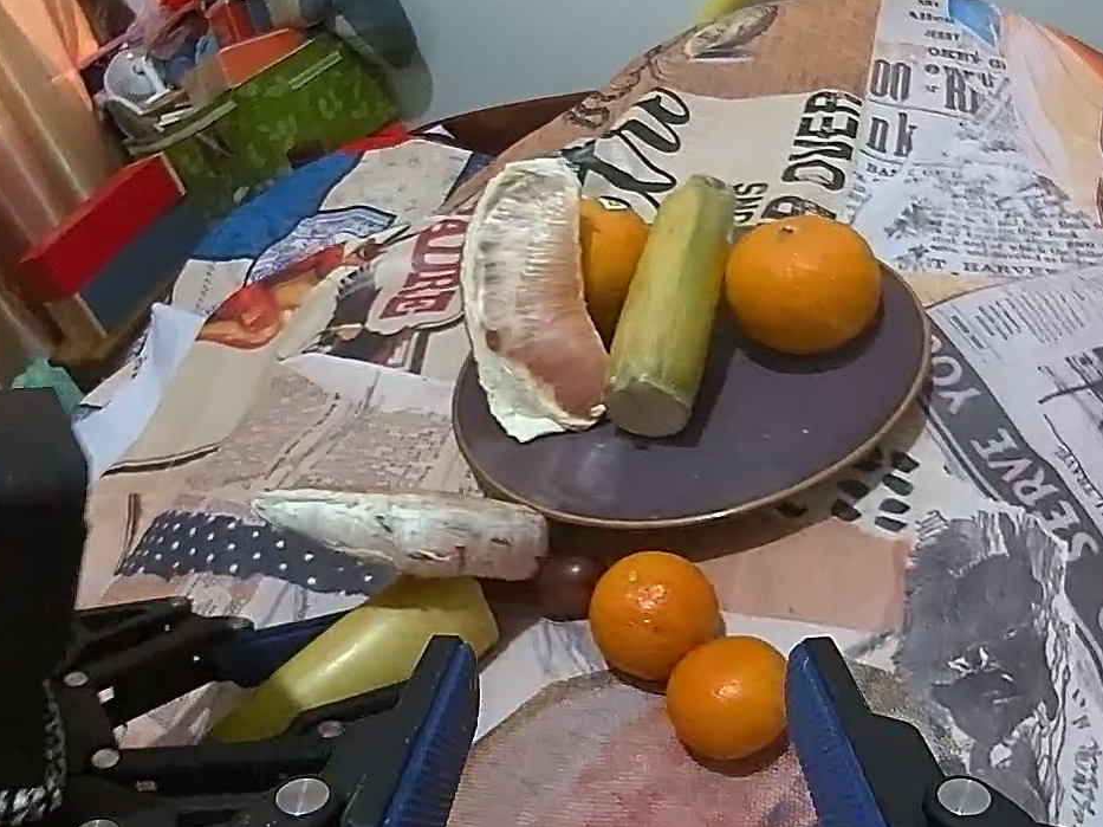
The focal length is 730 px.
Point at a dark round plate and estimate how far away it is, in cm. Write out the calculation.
Position in the image: (776, 424)
Opposite edges: (473, 468), (927, 369)
Apparent size = √((927 − 473)² + (468 − 369)²) = 465 px
Actual size ≈ 17.0 cm
Distance from the camera = focal length × actual size / apparent size = 730 × 17.0 / 465 = 26.7 cm
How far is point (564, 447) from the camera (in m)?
0.286
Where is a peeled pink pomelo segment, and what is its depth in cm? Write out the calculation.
Position in the image: (539, 348)
Opposite edges: (465, 311), (583, 291)
Apparent size = √((583 − 465)² + (311 − 291)²) = 120 px
Actual size ≈ 4.8 cm
Distance from the camera = focal length × actual size / apparent size = 730 × 4.8 / 120 = 29.2 cm
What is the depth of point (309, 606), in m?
0.259
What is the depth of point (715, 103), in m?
0.497
